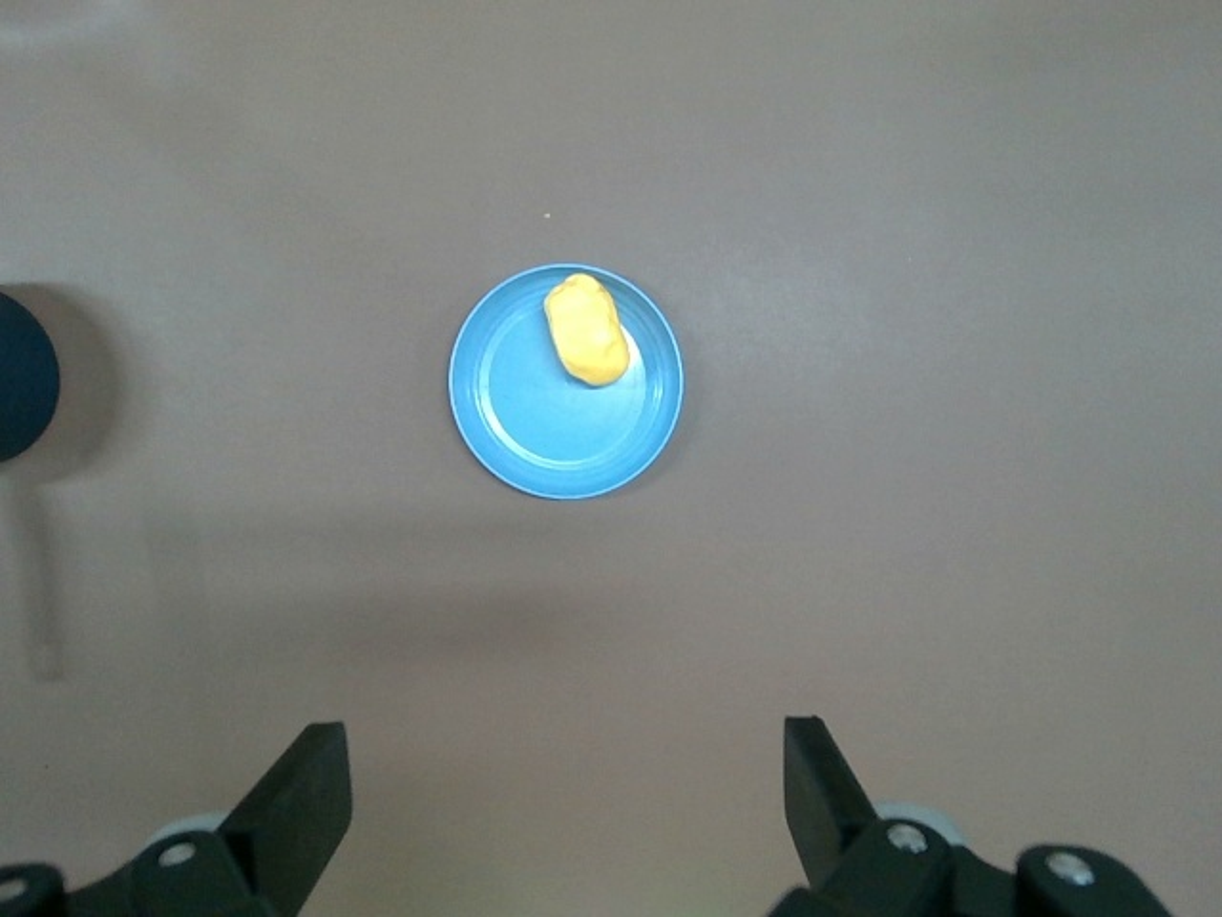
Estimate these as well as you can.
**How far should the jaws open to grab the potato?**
Approximately 0.056 m.

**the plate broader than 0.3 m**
No.

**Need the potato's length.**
Approximately 0.090 m.

